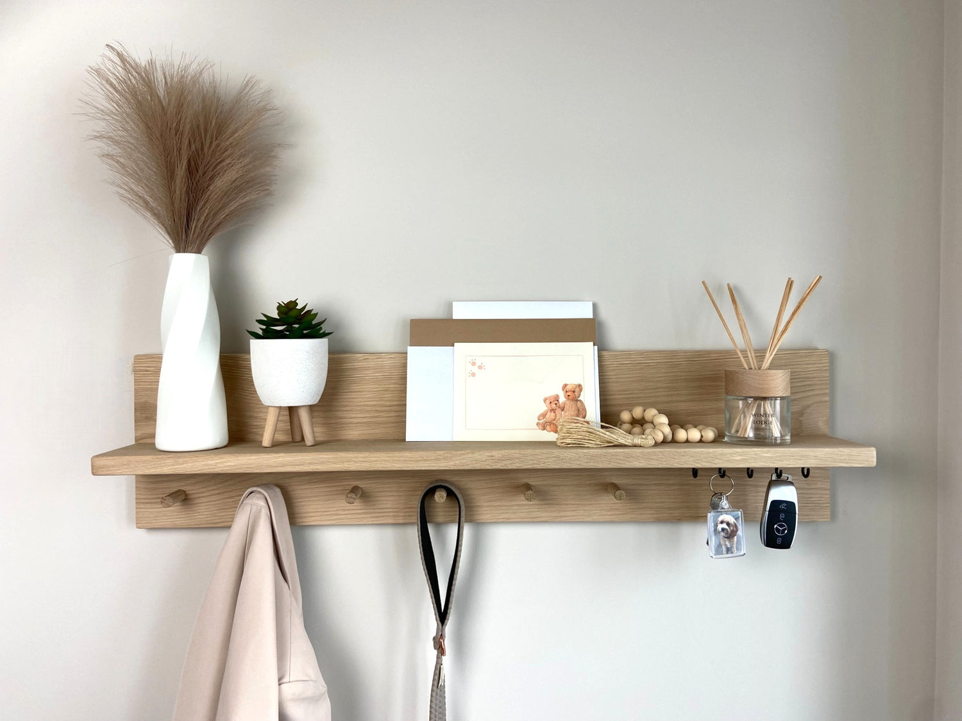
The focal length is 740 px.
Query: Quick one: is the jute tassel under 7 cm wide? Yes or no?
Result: Yes
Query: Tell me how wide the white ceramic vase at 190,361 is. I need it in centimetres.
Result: ~6.4 cm
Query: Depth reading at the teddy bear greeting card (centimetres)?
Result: ~89.3 cm
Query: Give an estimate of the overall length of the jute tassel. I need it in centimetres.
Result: ~10.6 cm
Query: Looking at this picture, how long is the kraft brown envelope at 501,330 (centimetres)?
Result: ~22.4 cm
